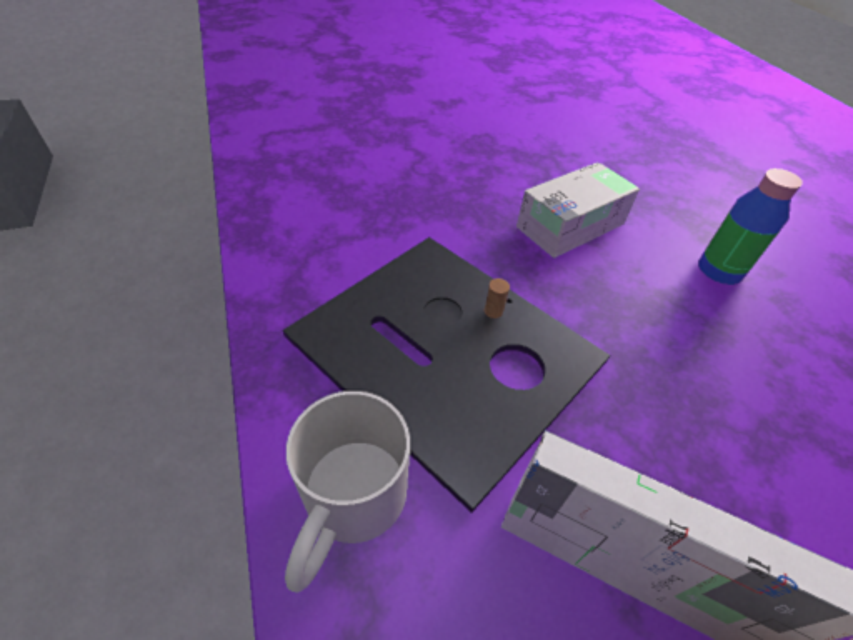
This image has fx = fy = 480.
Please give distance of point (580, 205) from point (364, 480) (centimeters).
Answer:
approximately 34.5 centimeters
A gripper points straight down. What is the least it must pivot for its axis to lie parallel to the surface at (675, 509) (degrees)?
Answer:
approximately 90 degrees
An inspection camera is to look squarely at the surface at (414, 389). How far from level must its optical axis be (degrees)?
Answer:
approximately 90 degrees
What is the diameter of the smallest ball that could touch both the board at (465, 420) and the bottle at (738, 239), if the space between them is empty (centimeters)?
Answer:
approximately 17.8 centimeters
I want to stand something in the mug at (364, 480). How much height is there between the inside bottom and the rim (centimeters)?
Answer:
approximately 6.8 centimeters
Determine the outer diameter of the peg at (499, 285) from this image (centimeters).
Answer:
approximately 1.8 centimeters
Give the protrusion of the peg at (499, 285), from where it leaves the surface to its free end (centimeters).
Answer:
approximately 3.3 centimeters
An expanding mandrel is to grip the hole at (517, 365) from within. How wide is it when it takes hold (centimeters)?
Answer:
approximately 4.7 centimeters
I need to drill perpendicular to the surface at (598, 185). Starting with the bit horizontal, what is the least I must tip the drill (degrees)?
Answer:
approximately 90 degrees
